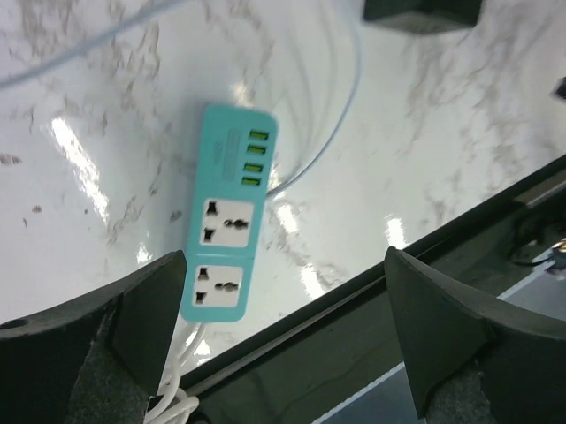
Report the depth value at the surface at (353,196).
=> It's about 31.7 centimeters away.
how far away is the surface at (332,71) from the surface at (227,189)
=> The distance is about 12.7 centimeters.
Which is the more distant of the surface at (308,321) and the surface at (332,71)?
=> The surface at (308,321), I'd say.
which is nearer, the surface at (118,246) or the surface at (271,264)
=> The surface at (118,246) is closest.
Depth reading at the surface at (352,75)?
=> Maybe 27.7 centimeters.
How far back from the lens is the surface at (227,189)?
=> It's 23.3 centimeters away.
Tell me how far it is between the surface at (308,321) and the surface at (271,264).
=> Estimated: 8.2 centimeters.
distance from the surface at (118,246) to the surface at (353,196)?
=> Roughly 19.8 centimeters in a straight line.
